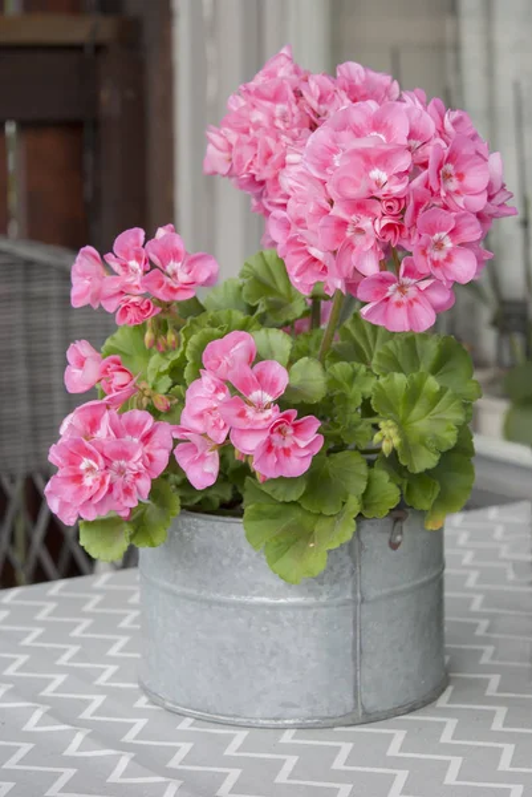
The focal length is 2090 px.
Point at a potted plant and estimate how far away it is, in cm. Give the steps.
Location: (291, 405)
Opposite edges: (238, 719), (349, 65)
Size in pixels = √((349 − 238)² + (719 − 65)²) = 663 px
True size ≈ 48.6 cm
Distance = focal length × true size / size in pixels = 2090 × 48.6 / 663 = 153.2 cm
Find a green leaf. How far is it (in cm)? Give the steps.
Location: (297, 537)
Opposite edges: (247, 538), (353, 533)
Size in pixels = √((353 − 247)² + (538 − 533)²) = 106 px
True size ≈ 7.6 cm
Distance = focal length × true size / size in pixels = 2090 × 7.6 / 106 = 149.8 cm
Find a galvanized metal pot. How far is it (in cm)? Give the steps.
Location: (293, 627)
Opposite edges: (142, 624), (442, 627)
Size in pixels = √((442 − 142)² + (627 − 624)²) = 300 px
True size ≈ 22.3 cm
Distance = focal length × true size / size in pixels = 2090 × 22.3 / 300 = 155.4 cm
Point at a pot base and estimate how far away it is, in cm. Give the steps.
Location: (292, 721)
Opposite edges: (154, 703), (446, 687)
Size in pixels = √((446 − 154)² + (703 − 687)²) = 292 px
True size ≈ 21.8 cm
Distance = focal length × true size / size in pixels = 2090 × 21.8 / 292 = 156.0 cm
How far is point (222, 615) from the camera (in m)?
1.543
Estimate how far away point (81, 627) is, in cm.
179.4
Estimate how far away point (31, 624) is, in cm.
180.0
